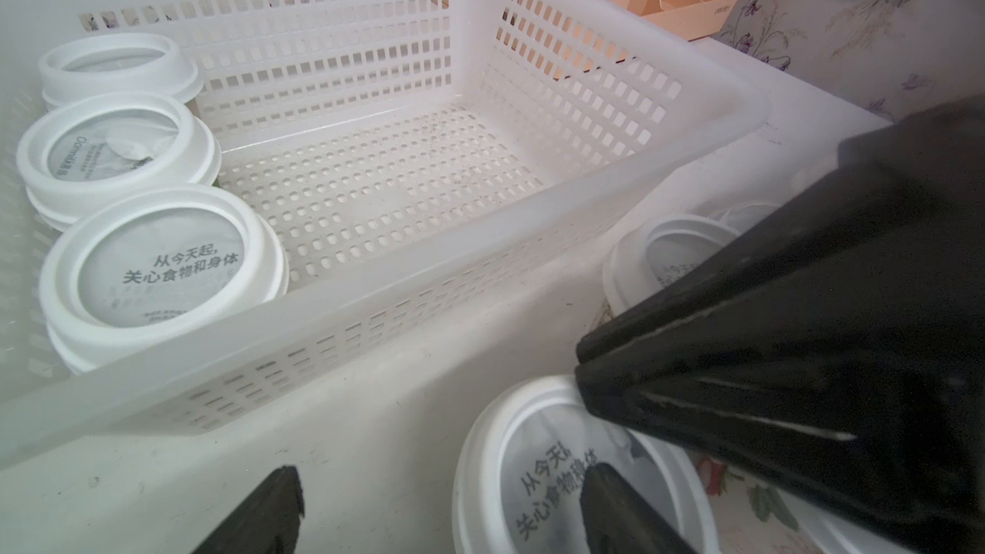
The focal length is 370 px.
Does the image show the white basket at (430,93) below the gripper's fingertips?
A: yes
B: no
B

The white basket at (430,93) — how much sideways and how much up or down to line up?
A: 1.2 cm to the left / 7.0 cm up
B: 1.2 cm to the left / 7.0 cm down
A

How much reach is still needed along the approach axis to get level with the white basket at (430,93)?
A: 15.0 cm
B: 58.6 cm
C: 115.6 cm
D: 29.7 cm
D

